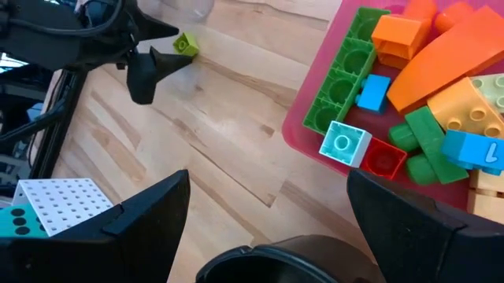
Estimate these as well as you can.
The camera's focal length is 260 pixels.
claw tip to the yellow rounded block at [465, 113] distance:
18 centimeters.
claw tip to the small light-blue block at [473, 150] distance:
15 centimeters.
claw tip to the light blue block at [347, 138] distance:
13 centimeters.
